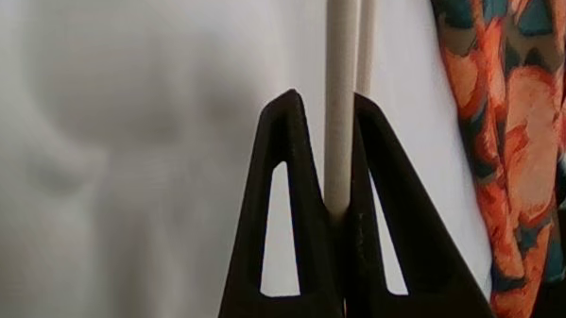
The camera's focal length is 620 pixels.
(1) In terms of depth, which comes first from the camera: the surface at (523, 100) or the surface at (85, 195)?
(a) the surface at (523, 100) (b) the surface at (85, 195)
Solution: (b)
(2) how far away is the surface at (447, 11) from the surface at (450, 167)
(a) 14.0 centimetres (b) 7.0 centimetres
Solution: (b)
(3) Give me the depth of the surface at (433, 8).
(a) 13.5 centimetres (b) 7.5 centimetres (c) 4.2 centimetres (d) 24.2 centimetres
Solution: (d)
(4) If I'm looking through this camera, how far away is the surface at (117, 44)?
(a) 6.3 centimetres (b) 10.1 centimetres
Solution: (b)
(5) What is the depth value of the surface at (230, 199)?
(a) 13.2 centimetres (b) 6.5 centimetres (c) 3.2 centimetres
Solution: (a)
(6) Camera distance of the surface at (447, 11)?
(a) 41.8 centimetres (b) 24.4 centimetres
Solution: (b)
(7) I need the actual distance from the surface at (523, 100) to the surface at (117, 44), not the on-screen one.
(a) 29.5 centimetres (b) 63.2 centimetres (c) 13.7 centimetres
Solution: (a)
